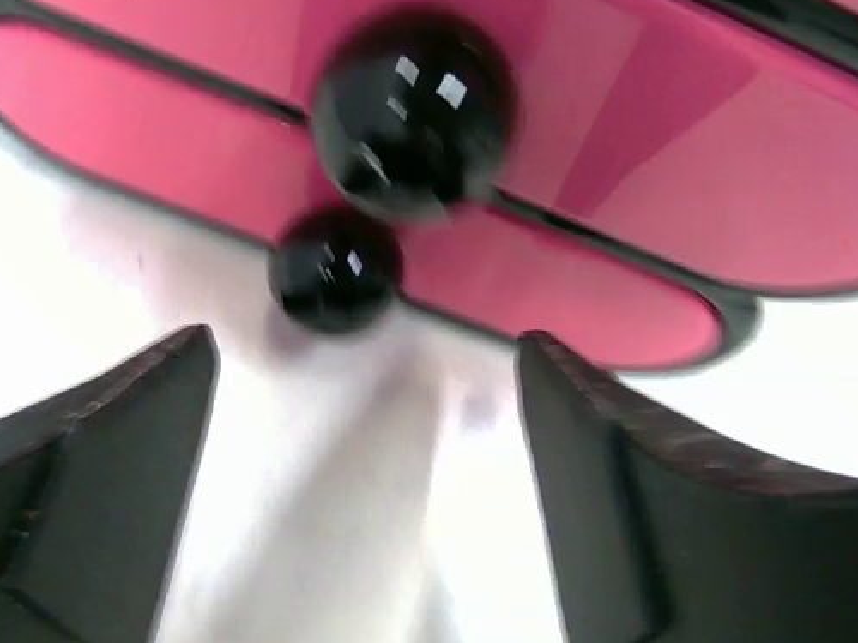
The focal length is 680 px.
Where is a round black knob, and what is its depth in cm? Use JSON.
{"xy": [412, 115], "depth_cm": 8.8}
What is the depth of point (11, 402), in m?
0.15
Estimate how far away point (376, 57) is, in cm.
8.9
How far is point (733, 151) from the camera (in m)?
0.10
